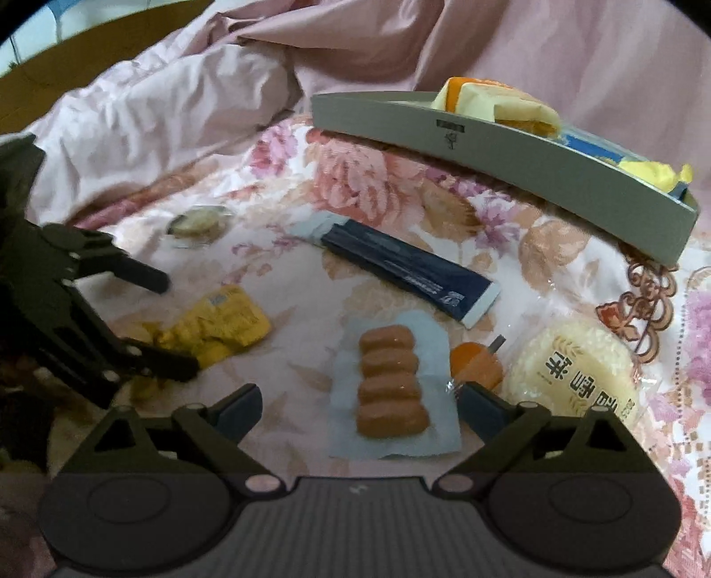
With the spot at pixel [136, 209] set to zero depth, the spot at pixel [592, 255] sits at -205 millimeters.
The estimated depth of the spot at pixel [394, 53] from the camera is 388 millimeters.
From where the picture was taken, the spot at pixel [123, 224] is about 335 millimeters away.
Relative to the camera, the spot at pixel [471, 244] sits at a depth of 226 millimeters.
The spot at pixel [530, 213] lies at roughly 183 millimeters from the camera.
